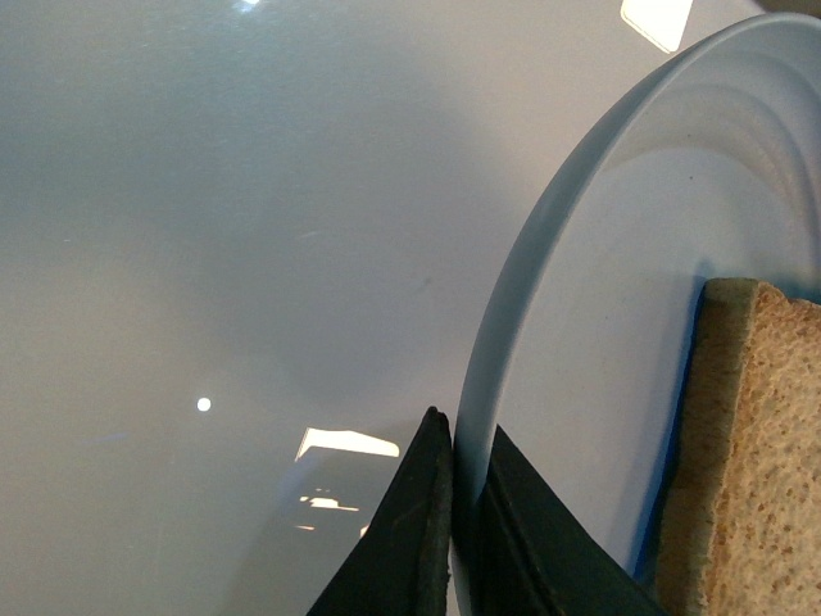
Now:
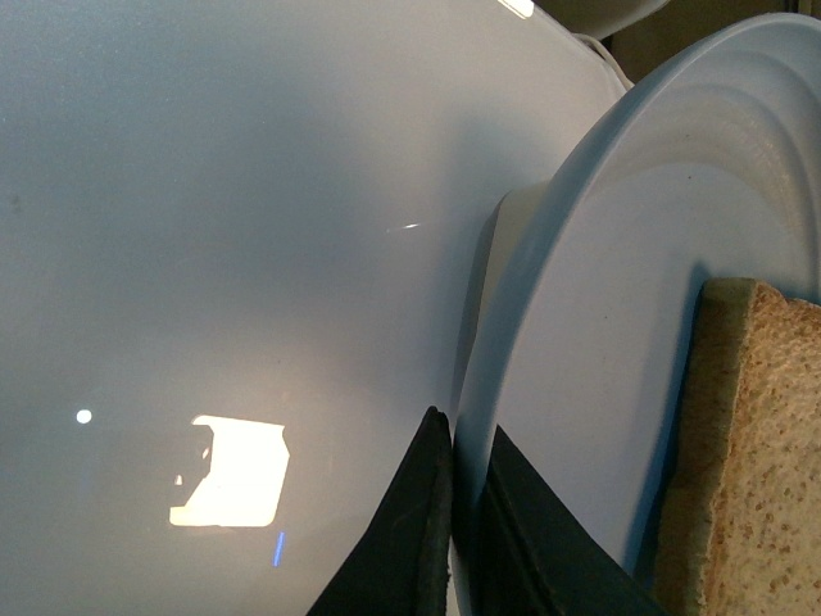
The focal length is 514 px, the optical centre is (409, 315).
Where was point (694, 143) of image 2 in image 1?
moved
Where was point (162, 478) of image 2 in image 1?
hidden
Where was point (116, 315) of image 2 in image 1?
hidden
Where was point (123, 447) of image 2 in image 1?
hidden
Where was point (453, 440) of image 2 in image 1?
on the gripper
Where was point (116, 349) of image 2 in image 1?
hidden
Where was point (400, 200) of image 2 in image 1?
hidden
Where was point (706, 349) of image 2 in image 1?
moved
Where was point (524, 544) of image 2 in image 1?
on the gripper
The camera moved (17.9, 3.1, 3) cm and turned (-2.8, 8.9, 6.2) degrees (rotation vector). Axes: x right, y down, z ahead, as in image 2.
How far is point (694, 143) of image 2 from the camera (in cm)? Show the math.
Same point in image 1: it moved, so can't triangulate
Depth by eye ~ 13.6 cm
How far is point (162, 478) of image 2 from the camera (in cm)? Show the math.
Same point in image 1: hidden, so can't triangulate
Depth by eye ~ 32.7 cm
